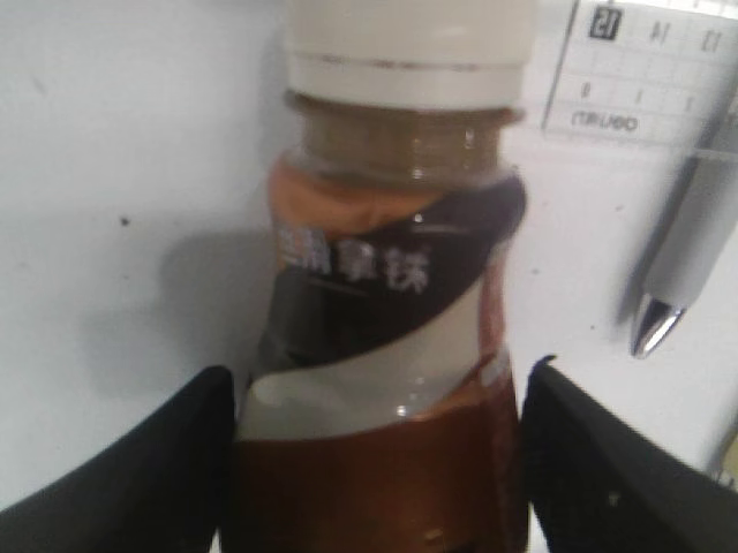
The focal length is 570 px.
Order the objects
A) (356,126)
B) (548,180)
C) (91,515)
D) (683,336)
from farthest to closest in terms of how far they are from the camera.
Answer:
(683,336)
(548,180)
(356,126)
(91,515)

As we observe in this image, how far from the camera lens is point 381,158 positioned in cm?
9.0

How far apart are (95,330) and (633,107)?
115 mm

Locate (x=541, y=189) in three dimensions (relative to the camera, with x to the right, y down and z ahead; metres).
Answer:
(0.035, -0.014, 0.116)

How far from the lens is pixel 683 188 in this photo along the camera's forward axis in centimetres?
12.0

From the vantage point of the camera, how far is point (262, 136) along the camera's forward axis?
0.10 meters

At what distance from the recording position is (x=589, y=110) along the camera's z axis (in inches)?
4.34

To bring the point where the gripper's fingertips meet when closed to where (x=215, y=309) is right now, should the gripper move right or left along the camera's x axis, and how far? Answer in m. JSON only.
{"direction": "left", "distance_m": 0.034}

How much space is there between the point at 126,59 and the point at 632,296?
0.11 meters

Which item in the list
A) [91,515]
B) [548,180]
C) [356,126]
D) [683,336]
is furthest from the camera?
[683,336]

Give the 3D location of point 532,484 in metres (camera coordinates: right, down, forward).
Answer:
(0.032, 0.045, 0.113)

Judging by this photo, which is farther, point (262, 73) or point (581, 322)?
point (581, 322)

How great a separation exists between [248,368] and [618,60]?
0.10 metres

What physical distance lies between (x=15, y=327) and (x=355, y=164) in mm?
76

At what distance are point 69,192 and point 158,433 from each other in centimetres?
4.6

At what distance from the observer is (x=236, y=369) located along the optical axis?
0.405 ft

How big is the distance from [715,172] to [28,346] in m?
0.14

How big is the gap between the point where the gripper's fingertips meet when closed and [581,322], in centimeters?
5.1

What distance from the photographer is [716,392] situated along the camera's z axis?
0.484ft

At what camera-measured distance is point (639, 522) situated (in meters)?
0.07

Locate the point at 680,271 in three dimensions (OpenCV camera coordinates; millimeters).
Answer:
(66, 3, 121)

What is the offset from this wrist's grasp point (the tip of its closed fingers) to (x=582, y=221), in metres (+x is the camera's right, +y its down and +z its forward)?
(0.043, -0.039, 0.000)

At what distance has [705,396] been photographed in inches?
5.81

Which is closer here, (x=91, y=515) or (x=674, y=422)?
(x=91, y=515)

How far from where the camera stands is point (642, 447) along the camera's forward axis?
0.281 feet

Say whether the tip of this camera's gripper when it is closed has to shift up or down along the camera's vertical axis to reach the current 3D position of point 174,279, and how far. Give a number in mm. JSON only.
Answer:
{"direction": "up", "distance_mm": 28}

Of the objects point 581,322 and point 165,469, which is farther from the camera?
point 581,322
